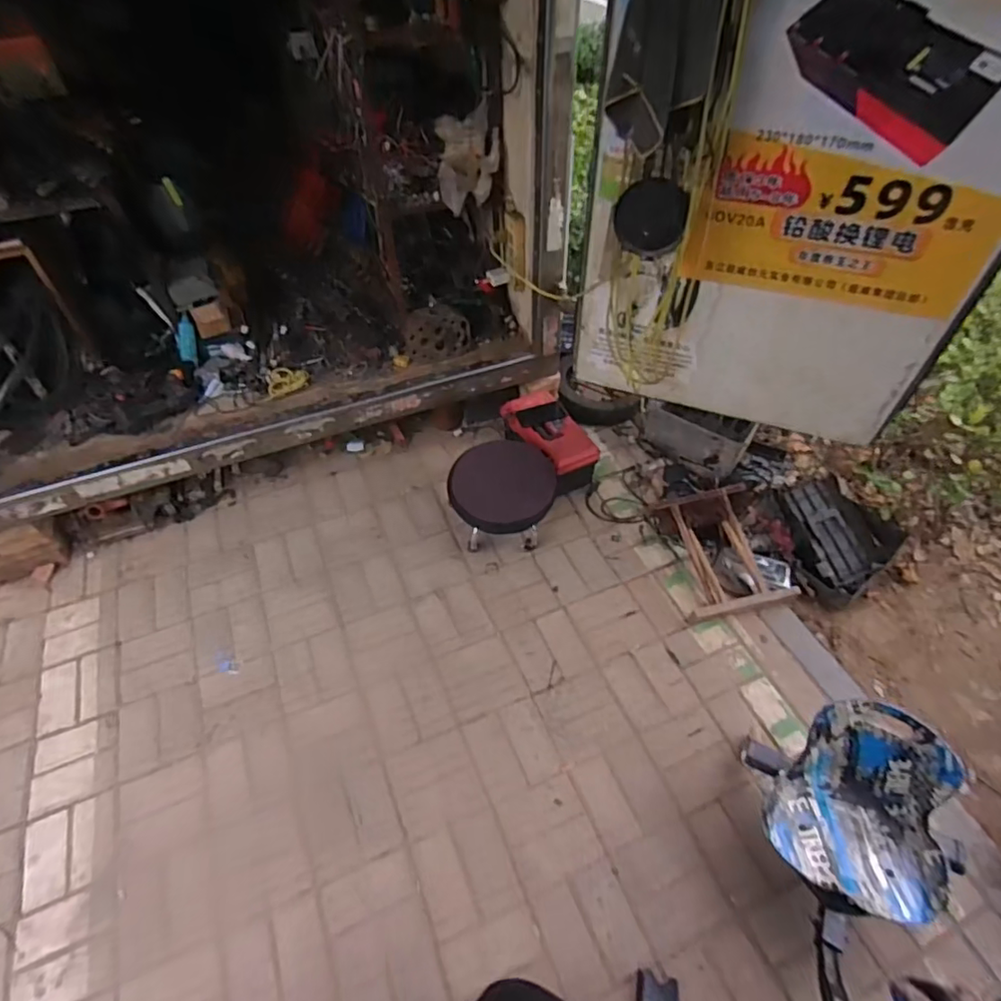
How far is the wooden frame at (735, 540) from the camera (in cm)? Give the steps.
Endpoints: (705, 490), (745, 612)
Real size ≈ 37.5 cm
Size in the image = √((745 - 705)² + (612 - 490)²) = 128 px
Focal length ≈ 580 px
Depth = focal length × real size / size in the image = 580 × 37.5 / 128 = 169.9 cm
